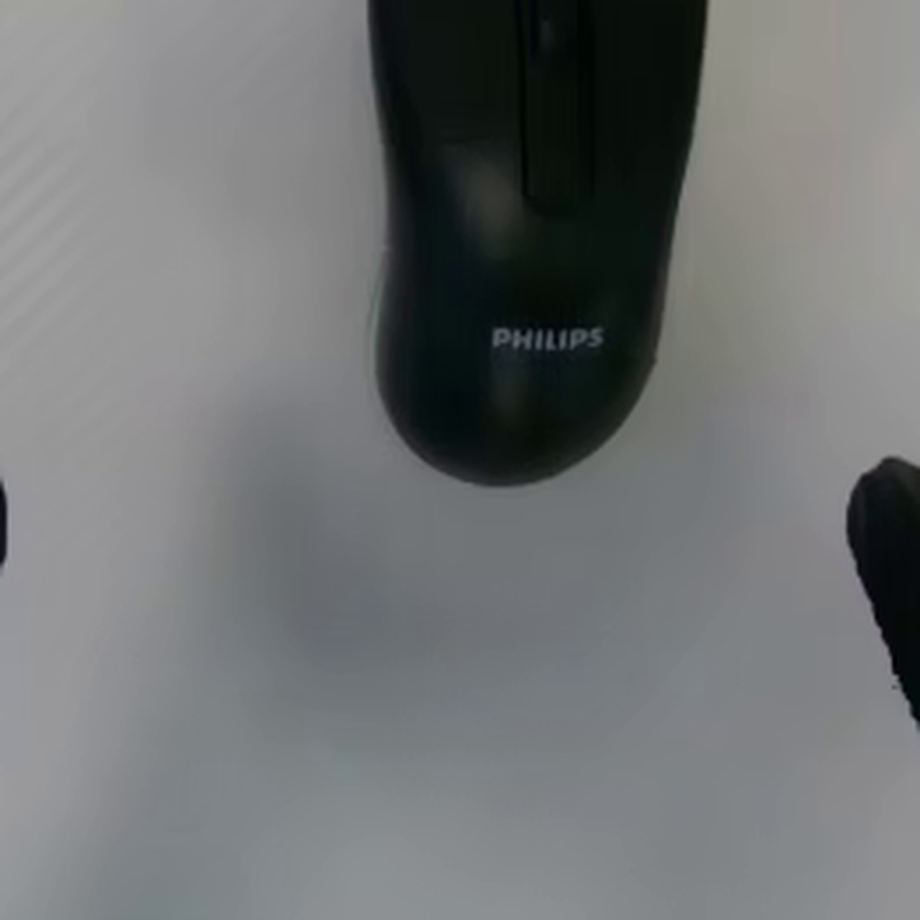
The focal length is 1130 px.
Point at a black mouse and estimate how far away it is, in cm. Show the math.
Location: (536, 1)
Edge pixels: (390, 197), (676, 197)
Span in the image = 676 − 390 = 286 px
Real span ≈ 5.0 cm
Depth = focal length × real span ÷ span in the image = 1130 × 5.0 ÷ 286 = 19.8 cm
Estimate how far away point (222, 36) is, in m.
0.210
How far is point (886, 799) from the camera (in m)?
0.280
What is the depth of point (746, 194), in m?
0.227
